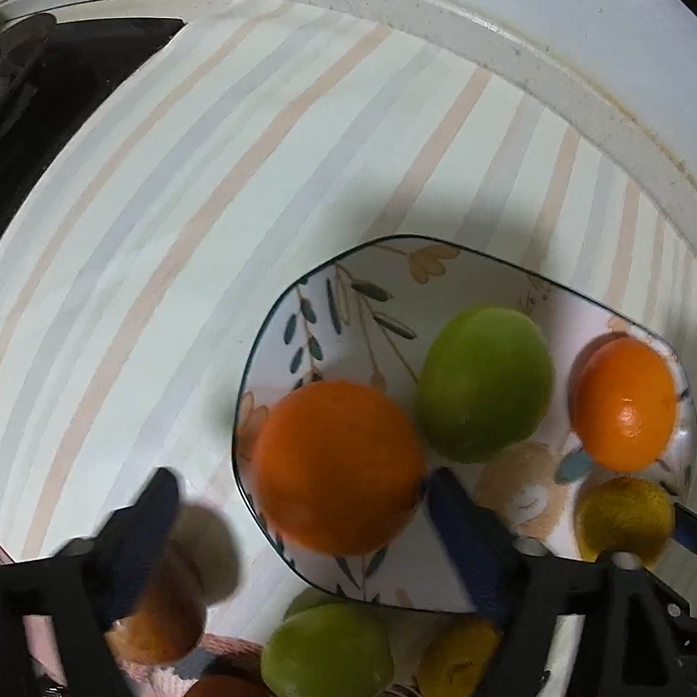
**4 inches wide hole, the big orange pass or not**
yes

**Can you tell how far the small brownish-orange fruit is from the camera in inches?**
4.5

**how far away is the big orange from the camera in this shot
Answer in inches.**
4.2

